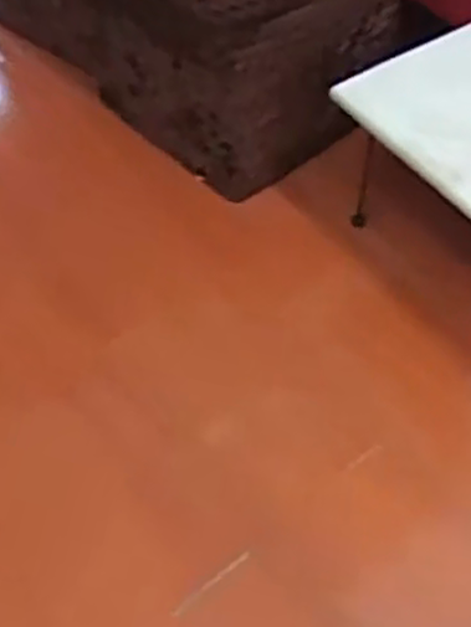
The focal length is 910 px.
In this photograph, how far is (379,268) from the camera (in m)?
1.474

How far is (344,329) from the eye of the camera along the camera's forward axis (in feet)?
4.724

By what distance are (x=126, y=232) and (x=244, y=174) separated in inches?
9.02

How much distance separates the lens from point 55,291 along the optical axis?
153.0 centimetres

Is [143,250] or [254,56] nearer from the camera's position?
[254,56]

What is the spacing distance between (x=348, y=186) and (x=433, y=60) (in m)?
0.308

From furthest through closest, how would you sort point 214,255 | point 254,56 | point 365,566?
point 214,255, point 254,56, point 365,566

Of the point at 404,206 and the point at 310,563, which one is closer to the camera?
the point at 310,563

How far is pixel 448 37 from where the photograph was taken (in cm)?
132.1

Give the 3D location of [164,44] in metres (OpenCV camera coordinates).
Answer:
(-0.115, -0.436, 1.452)

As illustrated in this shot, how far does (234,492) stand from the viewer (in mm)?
1324

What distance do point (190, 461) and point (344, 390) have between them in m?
0.252

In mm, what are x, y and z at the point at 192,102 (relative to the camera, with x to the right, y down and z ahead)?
(-70, -341, 1452)

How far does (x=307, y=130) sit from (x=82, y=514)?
72.4 centimetres

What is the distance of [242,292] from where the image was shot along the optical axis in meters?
1.504

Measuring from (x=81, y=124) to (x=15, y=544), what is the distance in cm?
78.0

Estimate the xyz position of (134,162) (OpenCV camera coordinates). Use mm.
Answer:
(-182, -276, 1653)

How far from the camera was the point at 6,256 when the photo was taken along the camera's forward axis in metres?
1.564

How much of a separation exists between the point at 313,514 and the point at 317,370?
0.749 feet

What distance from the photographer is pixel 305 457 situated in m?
1.338

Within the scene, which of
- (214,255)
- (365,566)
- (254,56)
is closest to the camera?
(365,566)

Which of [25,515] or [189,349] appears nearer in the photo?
[25,515]

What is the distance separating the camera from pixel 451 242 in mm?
1470
